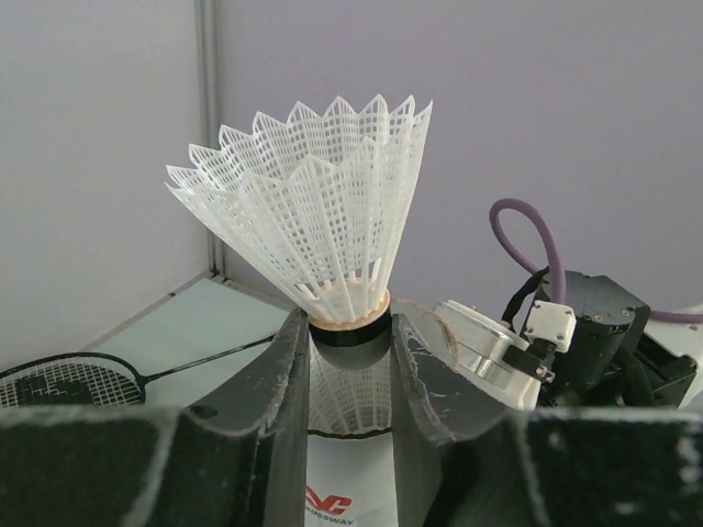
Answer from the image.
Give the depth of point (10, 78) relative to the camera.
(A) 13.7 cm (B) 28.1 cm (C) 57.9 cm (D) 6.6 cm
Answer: (C) 57.9 cm
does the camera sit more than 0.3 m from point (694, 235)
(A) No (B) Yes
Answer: (B) Yes
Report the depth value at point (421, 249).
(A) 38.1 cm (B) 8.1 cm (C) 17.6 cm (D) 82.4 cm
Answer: (D) 82.4 cm
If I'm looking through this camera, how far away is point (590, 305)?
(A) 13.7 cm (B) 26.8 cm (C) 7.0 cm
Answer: (B) 26.8 cm
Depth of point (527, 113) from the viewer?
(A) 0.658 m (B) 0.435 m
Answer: (A) 0.658 m
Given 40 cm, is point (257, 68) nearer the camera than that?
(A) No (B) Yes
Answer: (A) No
